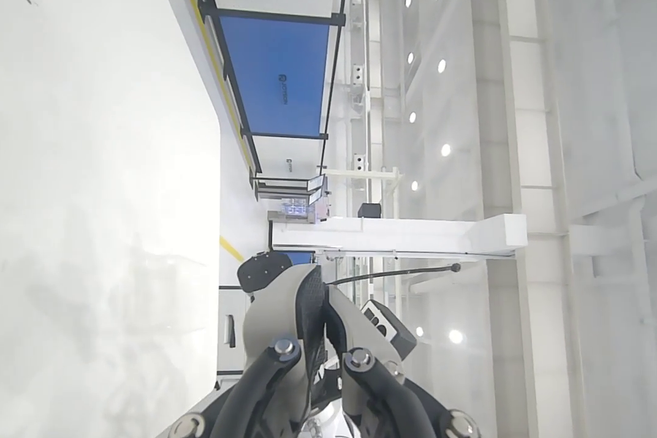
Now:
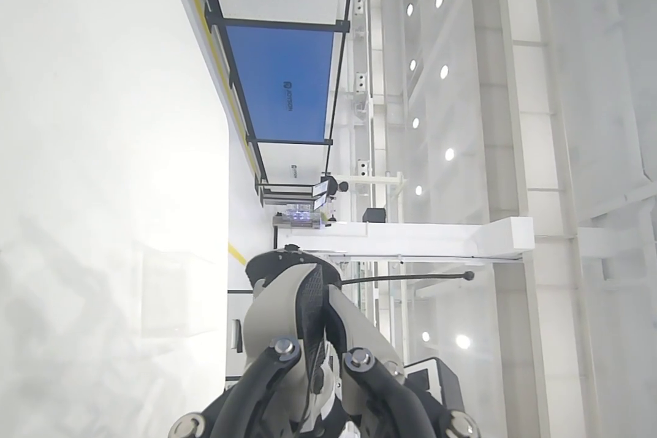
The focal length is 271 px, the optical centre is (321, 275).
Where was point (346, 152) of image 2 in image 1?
[342, 146]
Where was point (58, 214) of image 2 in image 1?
[54, 221]
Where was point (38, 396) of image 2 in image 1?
[38, 391]
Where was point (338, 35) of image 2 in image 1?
[334, 28]
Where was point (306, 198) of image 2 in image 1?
[301, 192]
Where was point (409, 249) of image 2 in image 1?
[404, 245]
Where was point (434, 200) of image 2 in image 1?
[429, 195]
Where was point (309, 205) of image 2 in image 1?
[304, 200]
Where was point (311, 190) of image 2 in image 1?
[306, 185]
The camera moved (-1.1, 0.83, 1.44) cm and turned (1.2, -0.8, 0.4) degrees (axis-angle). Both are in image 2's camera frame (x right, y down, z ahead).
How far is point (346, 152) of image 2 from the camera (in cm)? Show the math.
In image 1: (342, 146)
Lens distortion: small
Corrected for the turn = (342, 146) rotated by (-1.2, 0.8, -0.4) degrees = (345, 153)
Disparity in x = 345 - 346 = -1 px, too small to triangulate
Depth ≈ 438.1 cm
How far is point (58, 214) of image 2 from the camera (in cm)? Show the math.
In image 1: (54, 221)
Lens distortion: small
Corrected for the turn = (54, 221) rotated by (-1.2, 0.8, -0.4) degrees = (62, 229)
Disparity in y = 229 - 214 = 15 px
Pixels from centre = 229 - 275 = -46 px
Depth = (focal length · move down - pixels from centre · move ahead) / disparity = (271 · 0.83 - (-46) · 1.44) / 15 = (224.93 - (-66.24)) / 15 = 291.17 / 15 = 19.4 cm
